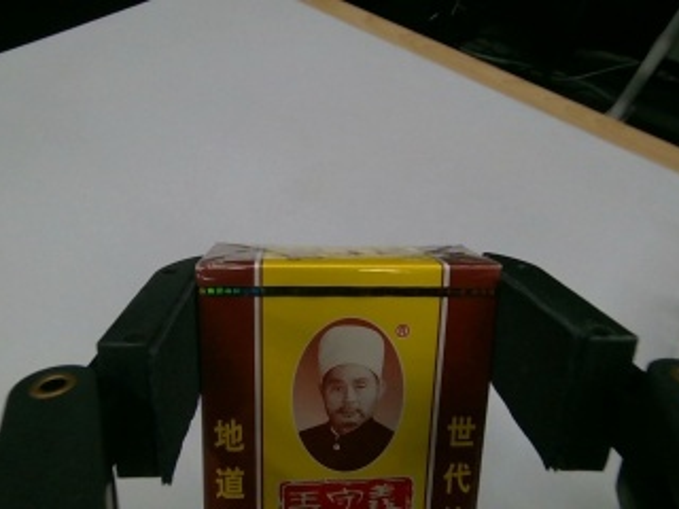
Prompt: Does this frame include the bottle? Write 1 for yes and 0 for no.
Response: 0

